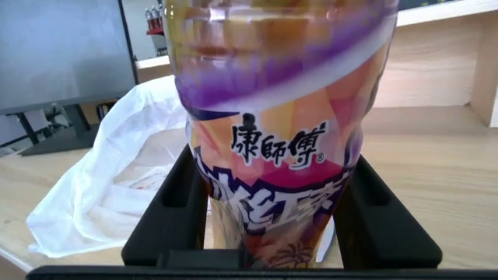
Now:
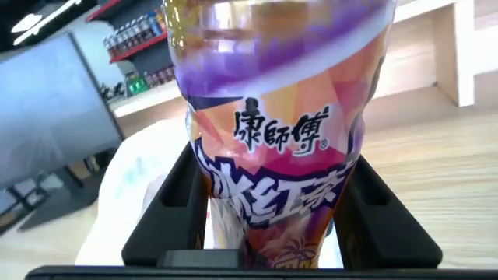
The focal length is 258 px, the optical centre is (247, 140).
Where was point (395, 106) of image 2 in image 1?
[419, 118]
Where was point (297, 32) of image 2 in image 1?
moved
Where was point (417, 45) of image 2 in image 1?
[458, 58]
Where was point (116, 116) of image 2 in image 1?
[138, 66]
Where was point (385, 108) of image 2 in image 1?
[407, 119]
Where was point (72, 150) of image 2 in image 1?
[88, 90]
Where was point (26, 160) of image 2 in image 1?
[43, 90]
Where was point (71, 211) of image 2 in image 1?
[72, 148]
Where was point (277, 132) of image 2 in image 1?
moved
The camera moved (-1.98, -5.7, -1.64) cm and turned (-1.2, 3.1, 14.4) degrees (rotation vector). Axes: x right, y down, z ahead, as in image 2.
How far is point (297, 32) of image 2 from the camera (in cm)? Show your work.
Same point in image 1: it moved, so can't triangulate
Estimated depth ≈ 5.2 cm
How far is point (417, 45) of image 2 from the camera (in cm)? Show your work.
Same point in image 1: (458, 58)
Lens distortion: small
Without the rotation = (458, 58) rotated by (1.2, -3.1, -14.4) degrees = (411, 9)
Disparity in y = 9 - 45 = -36 px
Pixels from centre = 9 - 140 = -131 px
Depth = (focal length · move down - pixels from centre · move ahead) / disparity = (258 · (-5.7) - (-131) · (-1.64)) / (-36) = (-1470.6 - 214.84) / (-36) = -1685.44 / (-36) = 46.8 cm
